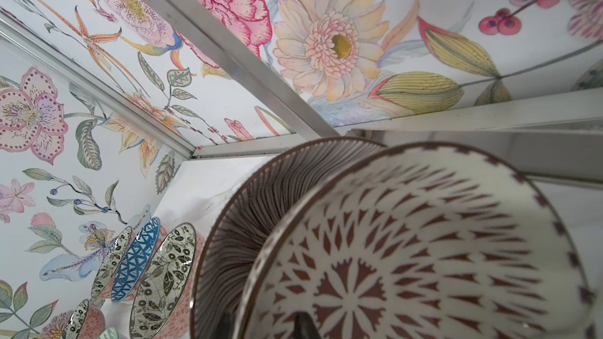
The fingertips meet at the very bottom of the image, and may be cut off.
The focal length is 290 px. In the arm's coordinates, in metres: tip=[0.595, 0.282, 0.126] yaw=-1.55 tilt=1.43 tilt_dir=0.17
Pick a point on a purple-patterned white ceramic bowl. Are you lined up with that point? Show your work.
Purple-patterned white ceramic bowl: pixel (410, 288)
Where the gripper would land if it went straight down: (282, 337)
Error right in the picture ~ 0.033 m
Error up in the picture ~ 0.020 m
Picture right, in the arm's axes = (cos(yaw), sin(yaw)) = (cos(-1.55), sin(-1.55)) = (0.021, -1.000)
Picture up, in the arm's axes = (-sin(yaw), cos(yaw)) = (1.000, 0.021)
Move = error right * picture right + error up * picture up = 0.033 * (0.021, -1.000) + 0.020 * (1.000, 0.021) = (0.021, -0.033) m
Target = tip + move = (0.595, 0.282) + (0.021, -0.033) = (0.616, 0.249) m
Length of the move = sqrt(0.021**2 + (-0.033)**2) = 0.039 m
Lined up (within 0.02 m)? 0.039 >= 0.02, so no
